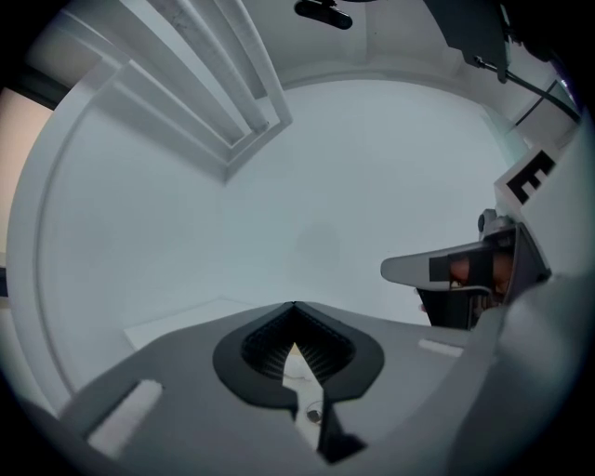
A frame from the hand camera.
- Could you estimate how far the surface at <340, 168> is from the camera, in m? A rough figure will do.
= 0.74
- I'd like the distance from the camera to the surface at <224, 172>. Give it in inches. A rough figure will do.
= 38
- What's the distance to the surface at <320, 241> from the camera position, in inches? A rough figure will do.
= 29
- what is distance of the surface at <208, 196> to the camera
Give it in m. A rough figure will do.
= 0.83
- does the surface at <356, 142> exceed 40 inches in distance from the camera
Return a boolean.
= False
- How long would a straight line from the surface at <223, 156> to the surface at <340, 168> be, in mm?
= 887
